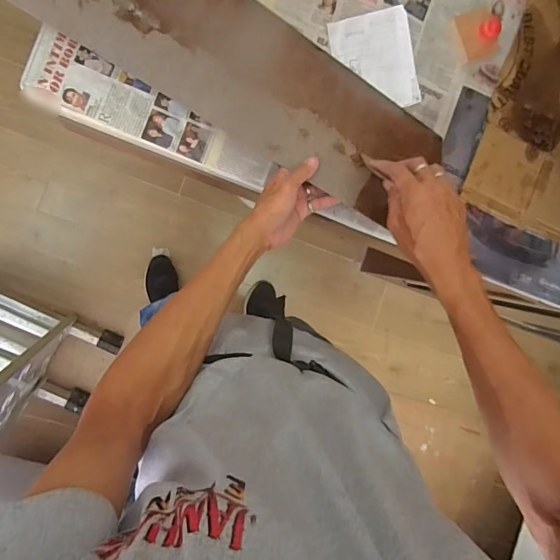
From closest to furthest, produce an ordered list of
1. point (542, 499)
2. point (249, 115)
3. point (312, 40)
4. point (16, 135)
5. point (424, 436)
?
point (542, 499) → point (249, 115) → point (312, 40) → point (16, 135) → point (424, 436)

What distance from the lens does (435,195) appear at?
0.447 metres

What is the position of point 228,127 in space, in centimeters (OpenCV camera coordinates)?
(-6.6, -19.5, 51.1)

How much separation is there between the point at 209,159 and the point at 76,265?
0.916m

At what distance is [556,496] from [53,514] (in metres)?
0.396

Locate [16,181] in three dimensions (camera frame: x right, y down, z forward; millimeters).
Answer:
(-847, -316, 1244)

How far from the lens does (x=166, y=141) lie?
0.544 meters

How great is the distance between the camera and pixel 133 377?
1.251ft

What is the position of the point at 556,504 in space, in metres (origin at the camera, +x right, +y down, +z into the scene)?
(0.231, 0.186, 0.396)

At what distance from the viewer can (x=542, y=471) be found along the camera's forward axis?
1.321ft

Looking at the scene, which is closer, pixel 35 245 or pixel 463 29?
pixel 463 29

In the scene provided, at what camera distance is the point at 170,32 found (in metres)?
0.481

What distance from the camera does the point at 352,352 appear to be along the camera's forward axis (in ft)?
5.154

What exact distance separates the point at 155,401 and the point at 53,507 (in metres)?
0.146

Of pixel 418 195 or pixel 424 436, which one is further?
pixel 424 436

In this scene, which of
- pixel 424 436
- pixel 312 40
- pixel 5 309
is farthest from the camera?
pixel 424 436

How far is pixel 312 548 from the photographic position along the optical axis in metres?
0.227

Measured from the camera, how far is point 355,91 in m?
0.592

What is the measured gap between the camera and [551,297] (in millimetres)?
715

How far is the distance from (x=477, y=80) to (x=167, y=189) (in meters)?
0.949

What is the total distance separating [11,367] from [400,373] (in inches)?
50.32

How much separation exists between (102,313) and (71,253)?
21.6cm

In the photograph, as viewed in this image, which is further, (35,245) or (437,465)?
(437,465)
